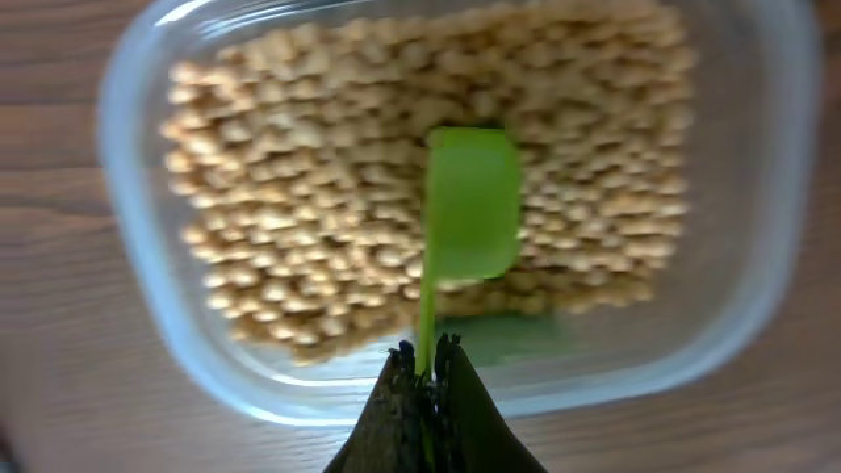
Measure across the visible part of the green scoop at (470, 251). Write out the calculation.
Physical size ≈ 2.5 cm
Endpoints: (424, 249), (517, 254)
Size in pixels = √((517 − 424)² + (254 − 249)²) = 93 px
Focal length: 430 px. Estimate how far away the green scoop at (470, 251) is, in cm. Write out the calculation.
Depth = focal length × physical size / size in pixels = 430 × 2.5 / 93 = 11.6 cm
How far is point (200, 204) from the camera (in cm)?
11.1
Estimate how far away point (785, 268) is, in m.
0.18
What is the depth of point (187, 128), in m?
0.10
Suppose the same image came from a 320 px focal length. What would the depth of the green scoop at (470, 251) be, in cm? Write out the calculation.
Depth = focal length × physical size / size in pixels = 320 × 2.5 / 93 = 8.6 cm
